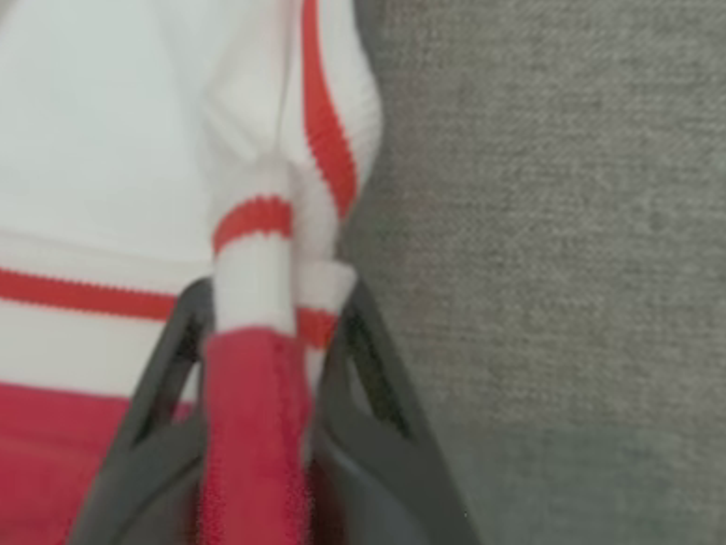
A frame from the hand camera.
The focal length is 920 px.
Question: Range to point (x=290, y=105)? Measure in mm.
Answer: approximately 104 millimetres

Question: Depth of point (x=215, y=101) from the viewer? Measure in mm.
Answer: approximately 103 millimetres

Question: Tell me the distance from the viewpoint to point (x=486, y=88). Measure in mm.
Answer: approximately 120 millimetres

